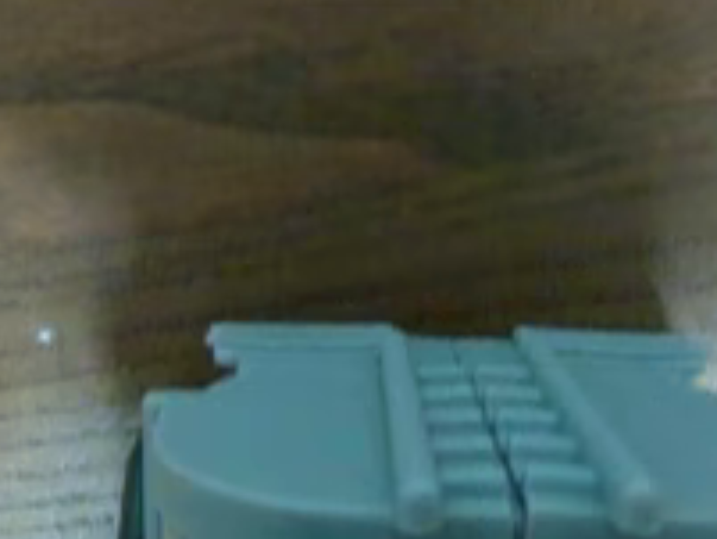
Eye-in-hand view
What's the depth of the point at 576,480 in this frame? It's about 7.2 centimetres away.
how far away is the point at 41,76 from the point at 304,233 Looks like 3.4 centimetres.
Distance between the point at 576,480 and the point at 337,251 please It's about 6.5 centimetres.
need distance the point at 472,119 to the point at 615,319 Approximately 2.9 centimetres.
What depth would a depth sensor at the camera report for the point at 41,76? Around 12.9 centimetres.
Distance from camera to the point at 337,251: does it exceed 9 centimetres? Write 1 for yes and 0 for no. 1
